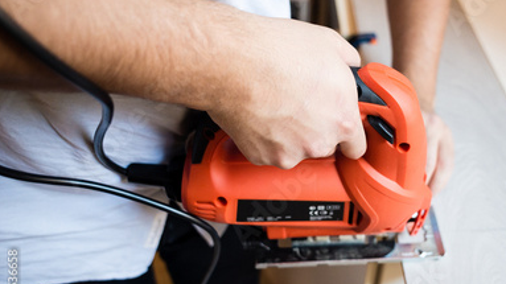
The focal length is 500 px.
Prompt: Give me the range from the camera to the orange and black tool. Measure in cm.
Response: 42.3 centimetres

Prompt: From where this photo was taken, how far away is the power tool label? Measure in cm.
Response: 43.5 centimetres

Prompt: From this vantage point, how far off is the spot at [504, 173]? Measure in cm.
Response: 53.2 centimetres

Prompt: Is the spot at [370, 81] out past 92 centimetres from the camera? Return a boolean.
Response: False

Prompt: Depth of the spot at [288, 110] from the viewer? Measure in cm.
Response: 33.9 centimetres

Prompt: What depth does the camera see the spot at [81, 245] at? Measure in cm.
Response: 45.8 centimetres

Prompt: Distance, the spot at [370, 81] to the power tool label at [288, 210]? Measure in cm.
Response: 13.5 centimetres

